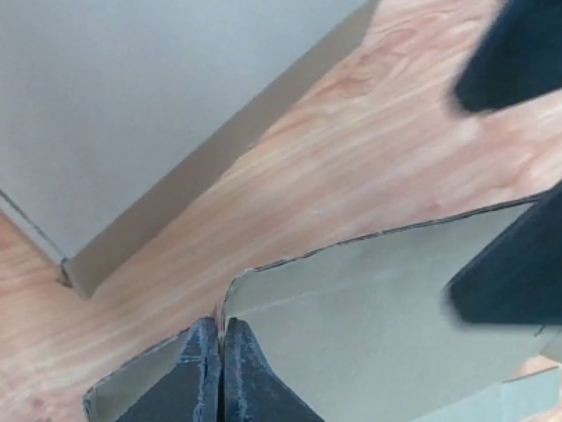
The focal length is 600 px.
please estimate depth for the point at (525, 58)
(in meters) Tell me briefly.
Estimated at 0.179 metres.
whats closer to the camera the point at (27, 53) or the point at (418, 326)
Tell me briefly.
Closer: the point at (418, 326)
Find the depth of the point at (539, 304). (in meters) Answer in a sentence.
Its depth is about 0.137 metres.
In this picture, how far from the camera is the point at (149, 292)? (in meters) Tell me briefly.
Around 0.346 metres.
How far away from the viewer does the point at (101, 11) sit? (in meters) Tell me briefly.
0.327 metres or so.
Could you estimate how far the point at (246, 217) is from the camera? (in meters) Tell me briefly.
0.376 metres.
What is the direct line distance between the point at (246, 217) and the point at (539, 304)? (in meters) Tell me briefly.
Estimated: 0.252 metres.
